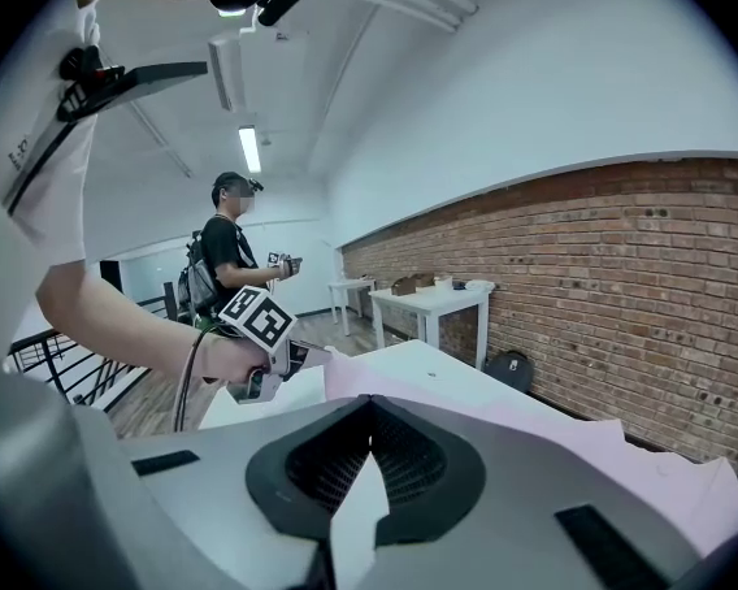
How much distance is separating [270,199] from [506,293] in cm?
422.6

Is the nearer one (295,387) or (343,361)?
(343,361)

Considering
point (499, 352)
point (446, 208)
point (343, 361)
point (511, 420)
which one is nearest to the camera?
point (511, 420)

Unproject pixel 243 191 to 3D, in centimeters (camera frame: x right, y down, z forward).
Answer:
(-70.9, -59.0, 93.7)

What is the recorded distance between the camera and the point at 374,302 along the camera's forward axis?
1717mm

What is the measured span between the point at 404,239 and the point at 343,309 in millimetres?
1355

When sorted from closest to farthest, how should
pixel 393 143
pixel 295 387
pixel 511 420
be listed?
1. pixel 511 420
2. pixel 295 387
3. pixel 393 143

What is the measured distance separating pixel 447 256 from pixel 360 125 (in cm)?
216.3

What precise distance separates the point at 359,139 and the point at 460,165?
1.834 meters

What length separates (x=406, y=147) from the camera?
5.093 feet

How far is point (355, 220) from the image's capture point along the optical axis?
288.8 cm

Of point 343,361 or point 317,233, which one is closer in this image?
point 343,361

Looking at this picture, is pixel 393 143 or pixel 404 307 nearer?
pixel 404 307

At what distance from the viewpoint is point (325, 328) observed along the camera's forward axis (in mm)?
3313

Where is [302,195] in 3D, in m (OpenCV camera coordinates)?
(-1.403, -2.096, 3.781)

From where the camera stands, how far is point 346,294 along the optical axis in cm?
440.2

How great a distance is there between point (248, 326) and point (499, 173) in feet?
4.440

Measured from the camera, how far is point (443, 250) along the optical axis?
5.287 feet

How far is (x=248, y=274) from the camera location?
866 millimetres

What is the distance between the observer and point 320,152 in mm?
2995

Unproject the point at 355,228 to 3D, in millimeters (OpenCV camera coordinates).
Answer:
(-210, -1033, 2939)

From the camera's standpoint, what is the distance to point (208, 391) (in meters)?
1.546

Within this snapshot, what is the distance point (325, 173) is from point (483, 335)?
421.9 cm
